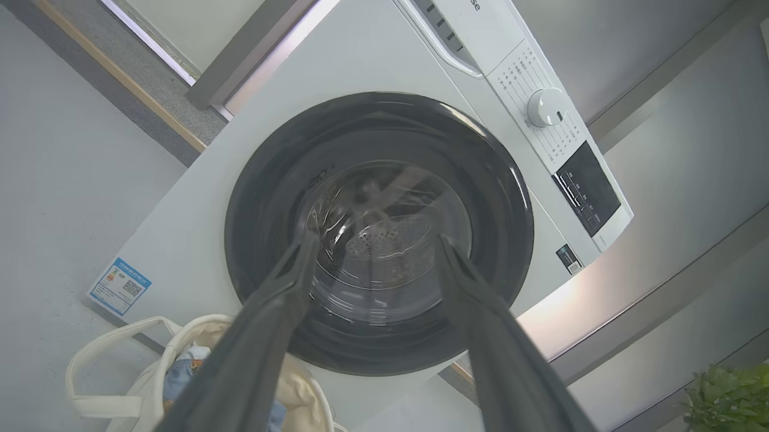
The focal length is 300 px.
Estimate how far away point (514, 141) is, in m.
0.447
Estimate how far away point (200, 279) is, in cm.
49.7
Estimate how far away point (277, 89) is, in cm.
39.3
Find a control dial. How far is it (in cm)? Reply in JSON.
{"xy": [545, 107], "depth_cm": 42.4}
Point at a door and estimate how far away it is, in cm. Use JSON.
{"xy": [265, 197], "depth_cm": 42.8}
